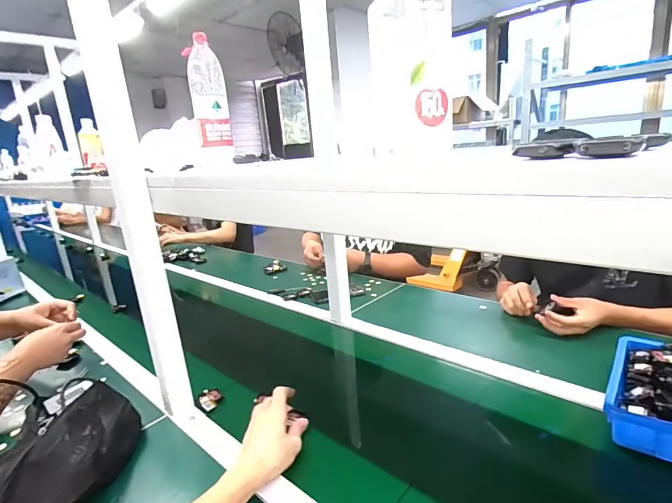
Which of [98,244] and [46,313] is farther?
[98,244]

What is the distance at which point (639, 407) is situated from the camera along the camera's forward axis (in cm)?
56.3

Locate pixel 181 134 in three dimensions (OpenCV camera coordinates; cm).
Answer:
(-40.1, -30.4, 100.3)

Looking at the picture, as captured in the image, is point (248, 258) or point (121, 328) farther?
point (248, 258)

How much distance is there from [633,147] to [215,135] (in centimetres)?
89.3

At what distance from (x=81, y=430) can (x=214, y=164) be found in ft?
1.96

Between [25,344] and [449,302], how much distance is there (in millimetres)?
1006

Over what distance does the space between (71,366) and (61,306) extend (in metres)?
0.14

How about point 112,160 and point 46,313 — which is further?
point 46,313

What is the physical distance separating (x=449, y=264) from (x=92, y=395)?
254.9 cm

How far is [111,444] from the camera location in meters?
0.58

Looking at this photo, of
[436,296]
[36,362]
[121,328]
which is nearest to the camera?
[36,362]

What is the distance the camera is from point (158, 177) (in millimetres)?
621

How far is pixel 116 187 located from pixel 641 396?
2.782ft

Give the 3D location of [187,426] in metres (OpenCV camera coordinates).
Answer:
(-0.261, 0.308, 0.683)

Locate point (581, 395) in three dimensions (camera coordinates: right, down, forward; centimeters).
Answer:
(41.0, 24.2, 64.8)

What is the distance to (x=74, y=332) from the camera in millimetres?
825

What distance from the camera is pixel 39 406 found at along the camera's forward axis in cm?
60.8

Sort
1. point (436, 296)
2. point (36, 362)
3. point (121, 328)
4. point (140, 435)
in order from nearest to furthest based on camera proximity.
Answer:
point (140, 435), point (36, 362), point (436, 296), point (121, 328)

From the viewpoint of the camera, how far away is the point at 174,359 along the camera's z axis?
2.195 feet

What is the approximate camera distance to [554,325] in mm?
832

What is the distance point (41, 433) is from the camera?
56.1 centimetres

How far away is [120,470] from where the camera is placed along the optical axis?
57.9 centimetres
